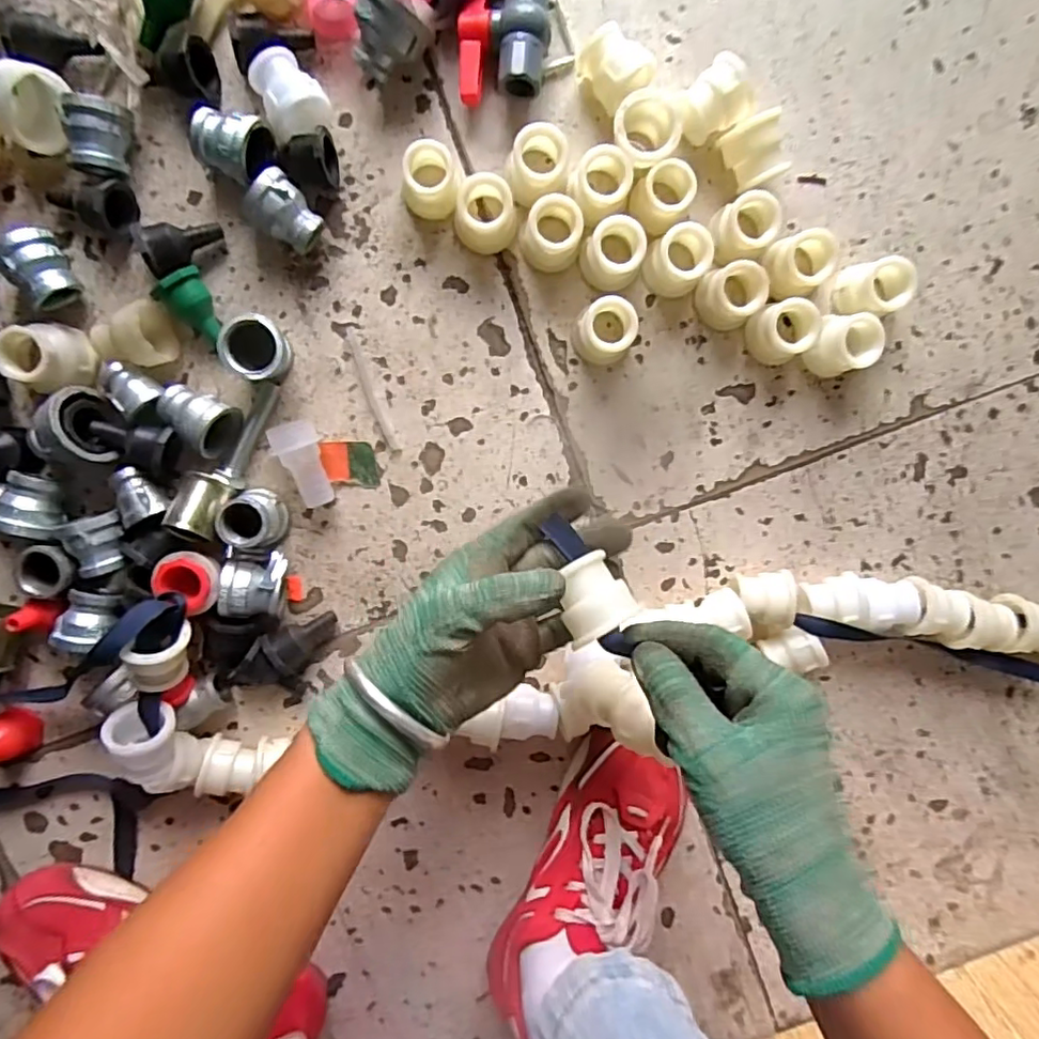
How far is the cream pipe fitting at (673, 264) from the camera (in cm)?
43.5
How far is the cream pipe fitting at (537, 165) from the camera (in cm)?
41.9
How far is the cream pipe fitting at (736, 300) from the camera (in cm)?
43.6
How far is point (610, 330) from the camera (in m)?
0.415
